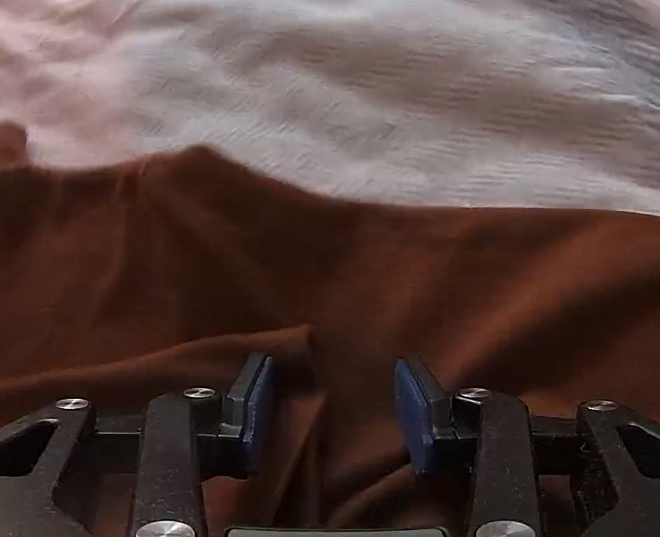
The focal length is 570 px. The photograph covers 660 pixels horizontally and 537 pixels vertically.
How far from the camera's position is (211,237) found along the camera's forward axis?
7.77 inches

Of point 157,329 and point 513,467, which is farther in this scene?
point 157,329

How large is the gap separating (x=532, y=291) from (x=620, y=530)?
0.11 m

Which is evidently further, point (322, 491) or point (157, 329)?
point (157, 329)

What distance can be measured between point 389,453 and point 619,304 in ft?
0.26

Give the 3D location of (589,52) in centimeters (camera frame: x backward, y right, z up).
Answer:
(-24.0, 12.1, 9.9)

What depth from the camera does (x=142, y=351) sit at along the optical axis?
191 mm

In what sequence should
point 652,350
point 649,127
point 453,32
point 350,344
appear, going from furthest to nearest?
point 453,32
point 649,127
point 350,344
point 652,350

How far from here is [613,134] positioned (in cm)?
21.3

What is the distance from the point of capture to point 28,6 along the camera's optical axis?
1.215 ft

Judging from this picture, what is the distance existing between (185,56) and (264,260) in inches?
6.04

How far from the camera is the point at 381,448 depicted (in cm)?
15.4

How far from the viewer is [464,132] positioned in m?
0.23

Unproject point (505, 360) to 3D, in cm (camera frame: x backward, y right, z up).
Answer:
(-15.7, 4.9, -2.6)

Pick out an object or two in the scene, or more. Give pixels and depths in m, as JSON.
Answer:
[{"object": "grey blanket", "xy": [375, 2], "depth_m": 0.281}]

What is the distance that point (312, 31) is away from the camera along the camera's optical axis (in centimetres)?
27.4

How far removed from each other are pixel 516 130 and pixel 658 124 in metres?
0.06

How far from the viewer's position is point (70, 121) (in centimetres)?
28.0
